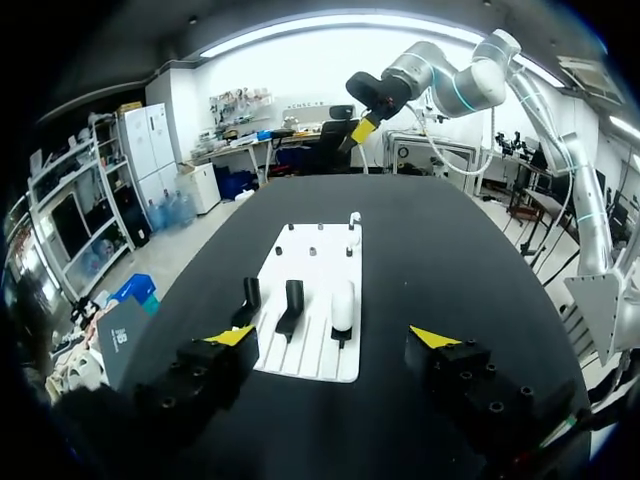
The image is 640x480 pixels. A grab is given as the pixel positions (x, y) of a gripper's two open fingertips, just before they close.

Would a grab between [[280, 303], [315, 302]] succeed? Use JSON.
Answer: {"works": true}

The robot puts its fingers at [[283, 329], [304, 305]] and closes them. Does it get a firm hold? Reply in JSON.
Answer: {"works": false, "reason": "too_narrow"}

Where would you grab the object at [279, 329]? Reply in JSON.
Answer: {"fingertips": [[277, 315], [311, 318]]}

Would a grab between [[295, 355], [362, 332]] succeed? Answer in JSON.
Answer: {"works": false, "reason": "slips"}

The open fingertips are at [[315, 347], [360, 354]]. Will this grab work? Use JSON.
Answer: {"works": false, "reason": "misses"}

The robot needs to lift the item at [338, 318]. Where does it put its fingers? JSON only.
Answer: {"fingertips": [[322, 313], [363, 316]]}

